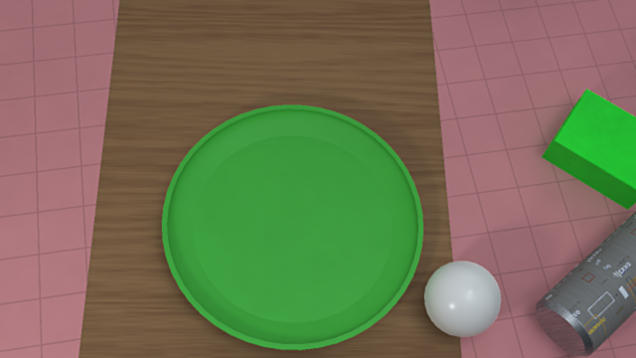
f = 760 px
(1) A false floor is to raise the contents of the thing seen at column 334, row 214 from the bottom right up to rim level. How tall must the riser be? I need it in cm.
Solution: 1.2 centimetres
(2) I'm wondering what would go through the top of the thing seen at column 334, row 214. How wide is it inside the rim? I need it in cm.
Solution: 19.9 centimetres
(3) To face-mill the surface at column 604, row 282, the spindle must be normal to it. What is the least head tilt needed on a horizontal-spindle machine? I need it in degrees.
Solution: 79°
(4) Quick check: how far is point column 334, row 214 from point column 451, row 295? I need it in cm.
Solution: 12.3 centimetres
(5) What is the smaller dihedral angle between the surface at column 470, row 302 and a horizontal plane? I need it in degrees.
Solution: 21°
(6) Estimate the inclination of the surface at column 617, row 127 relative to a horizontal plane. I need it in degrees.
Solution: 0°
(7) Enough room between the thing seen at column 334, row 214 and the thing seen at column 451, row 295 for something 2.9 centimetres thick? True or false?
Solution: false
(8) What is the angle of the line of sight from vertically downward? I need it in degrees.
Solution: 24°
